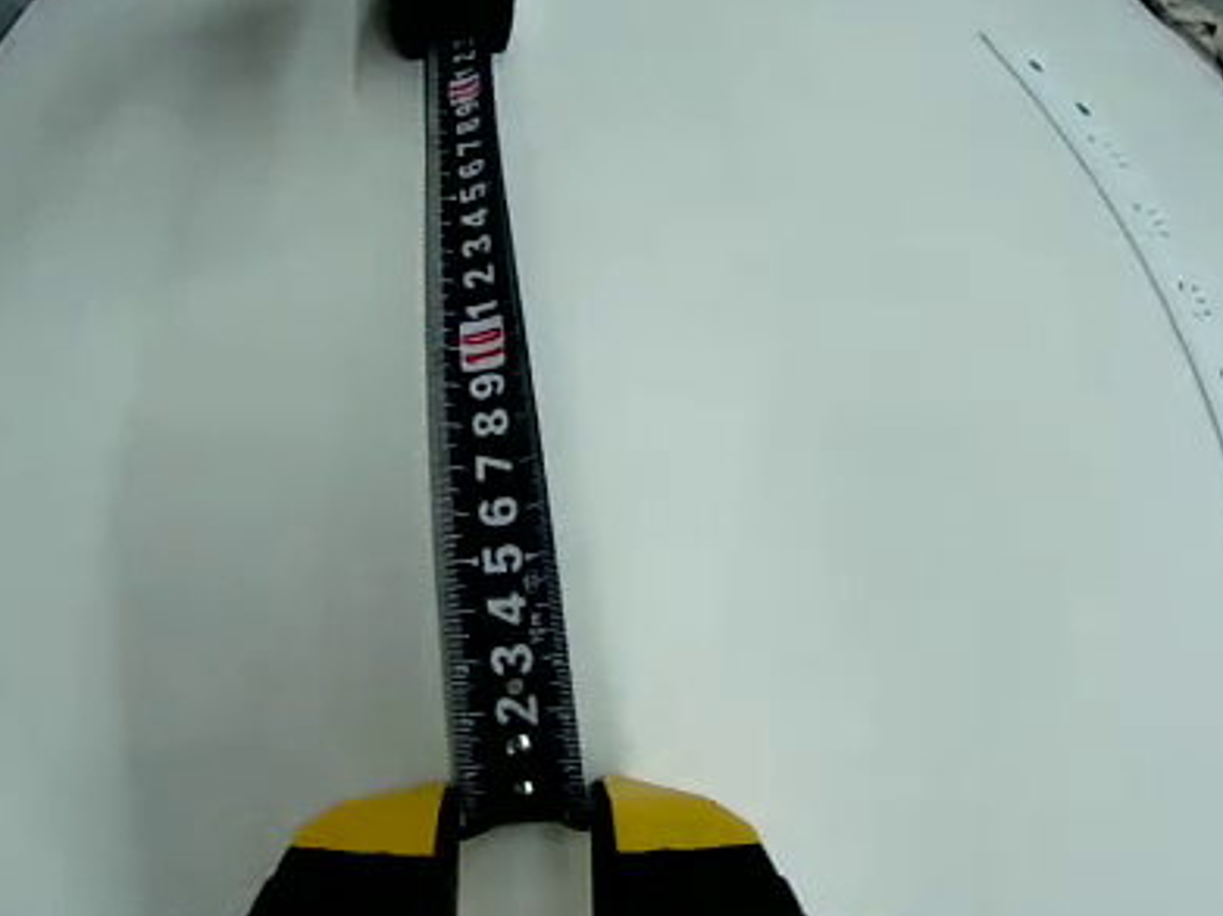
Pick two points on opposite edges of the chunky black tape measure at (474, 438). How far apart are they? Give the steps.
True size ≈ 2.3 cm
Edge pixels: (433, 444), (536, 430)
Size in pixels = √((536 − 433)² + (444 − 430)²) = 104 px
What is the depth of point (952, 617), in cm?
13.6
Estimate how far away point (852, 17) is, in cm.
22.3
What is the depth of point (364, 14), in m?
0.22
